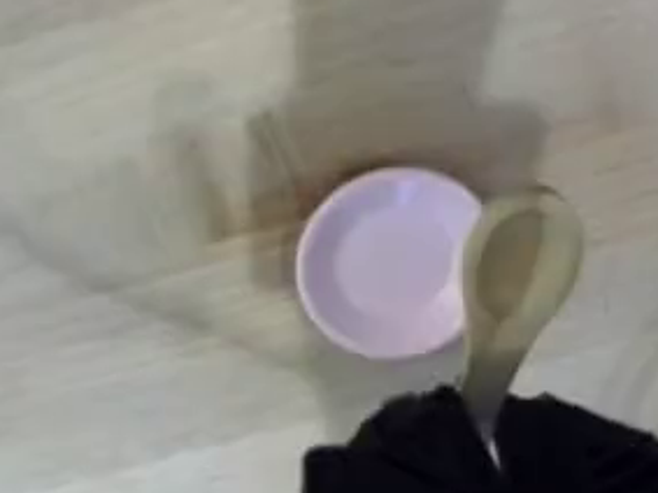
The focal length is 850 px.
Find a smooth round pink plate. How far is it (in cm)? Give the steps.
Position in the image: (391, 226)
Opposite edges: (369, 357), (399, 168)
Apparent size = √((399 − 369)² + (357 − 168)²) = 191 px
Physical size ≈ 7.7 cm
Distance from the camera = focal length × physical size / apparent size = 850 × 7.7 / 191 = 34.3 cm
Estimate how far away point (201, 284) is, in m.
0.342
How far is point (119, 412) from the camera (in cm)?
36.5
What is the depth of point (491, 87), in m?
0.313
